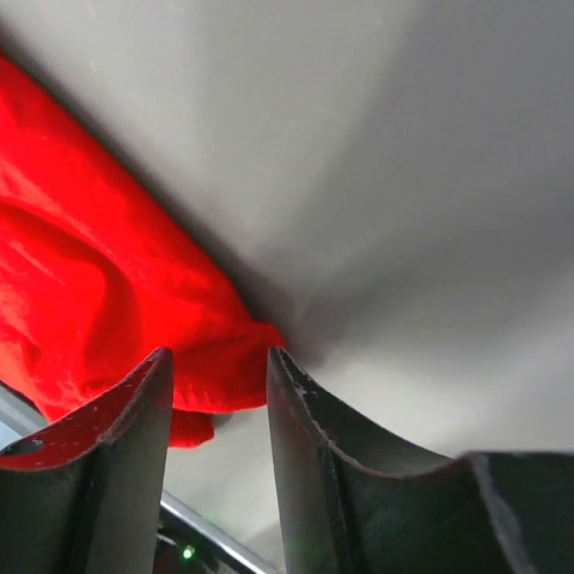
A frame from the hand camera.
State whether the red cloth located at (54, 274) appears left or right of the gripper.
Left
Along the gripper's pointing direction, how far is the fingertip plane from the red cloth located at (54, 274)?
1.2 in
